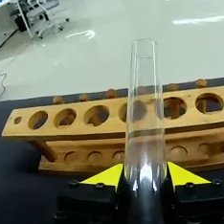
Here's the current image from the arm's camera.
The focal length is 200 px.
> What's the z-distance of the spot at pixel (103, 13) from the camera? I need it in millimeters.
2761 mm
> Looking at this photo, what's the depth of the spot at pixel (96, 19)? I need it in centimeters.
263.3 cm
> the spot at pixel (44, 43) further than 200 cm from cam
Yes
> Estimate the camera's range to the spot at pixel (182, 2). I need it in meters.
2.410 m
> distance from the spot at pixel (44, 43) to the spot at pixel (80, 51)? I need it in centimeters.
80.1 cm
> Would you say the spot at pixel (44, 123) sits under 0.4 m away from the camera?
Yes
